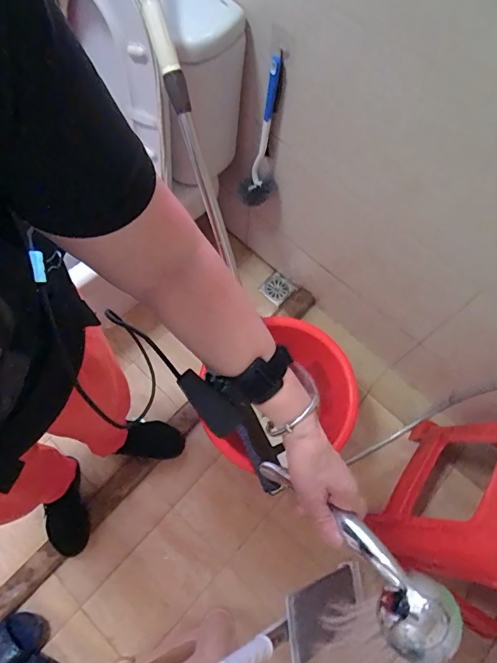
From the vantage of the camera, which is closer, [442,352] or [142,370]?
[442,352]

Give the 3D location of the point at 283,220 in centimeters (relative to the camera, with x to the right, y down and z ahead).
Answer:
(9.3, -29.6, 114.0)

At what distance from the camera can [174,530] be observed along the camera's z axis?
1.08m

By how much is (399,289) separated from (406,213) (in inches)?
8.74

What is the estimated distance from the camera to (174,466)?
1108 millimetres

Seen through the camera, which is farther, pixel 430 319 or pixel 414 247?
pixel 430 319

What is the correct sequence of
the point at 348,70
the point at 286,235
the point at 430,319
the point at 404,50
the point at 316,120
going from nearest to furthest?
the point at 404,50 → the point at 348,70 → the point at 316,120 → the point at 430,319 → the point at 286,235

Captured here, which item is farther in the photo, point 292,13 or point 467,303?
point 467,303

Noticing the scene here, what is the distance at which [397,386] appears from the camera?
4.234 feet

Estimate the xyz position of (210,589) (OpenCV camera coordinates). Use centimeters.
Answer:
(-9.2, 62.8, 104.2)

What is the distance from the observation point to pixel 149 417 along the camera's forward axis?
117.4cm

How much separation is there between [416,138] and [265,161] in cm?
40.7

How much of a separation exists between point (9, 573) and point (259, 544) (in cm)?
62.4

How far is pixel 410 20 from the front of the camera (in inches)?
21.28

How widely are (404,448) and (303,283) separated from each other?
1.859 feet

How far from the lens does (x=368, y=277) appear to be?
1.04 m

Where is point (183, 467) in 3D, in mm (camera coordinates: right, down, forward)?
(-167, 351, 1105)

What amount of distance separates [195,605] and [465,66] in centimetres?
117.7

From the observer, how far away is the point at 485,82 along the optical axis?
53.1 centimetres

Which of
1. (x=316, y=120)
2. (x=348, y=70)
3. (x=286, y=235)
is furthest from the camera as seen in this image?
(x=286, y=235)

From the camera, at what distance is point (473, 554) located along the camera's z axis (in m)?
0.77

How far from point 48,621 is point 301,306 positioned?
1.05 metres

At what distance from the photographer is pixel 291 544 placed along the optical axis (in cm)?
102.5
